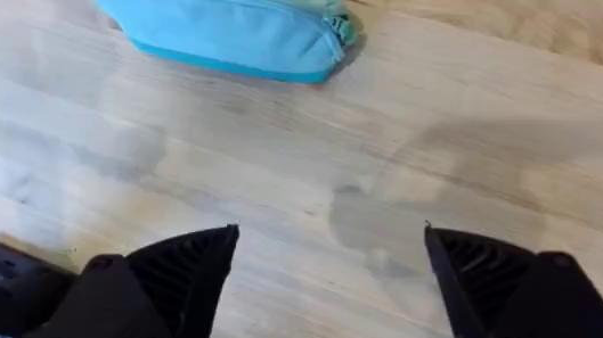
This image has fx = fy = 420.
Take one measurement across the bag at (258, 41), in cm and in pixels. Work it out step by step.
True span ≈ 20.8 cm
Opposite edges: (131, 41), (353, 41)
Span in the image = 353 - 131 = 222 px
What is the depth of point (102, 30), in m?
0.452
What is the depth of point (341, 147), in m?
0.415
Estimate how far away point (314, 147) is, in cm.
42.1
